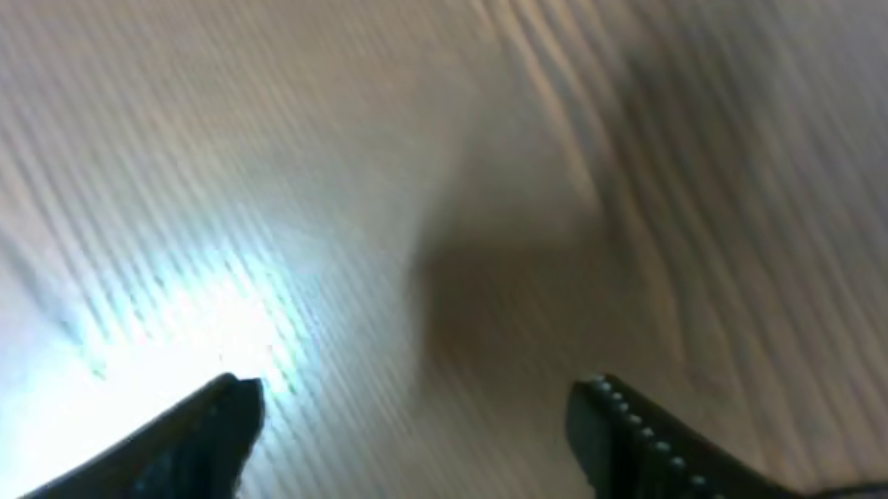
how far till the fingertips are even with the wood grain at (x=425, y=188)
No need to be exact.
0.10 metres
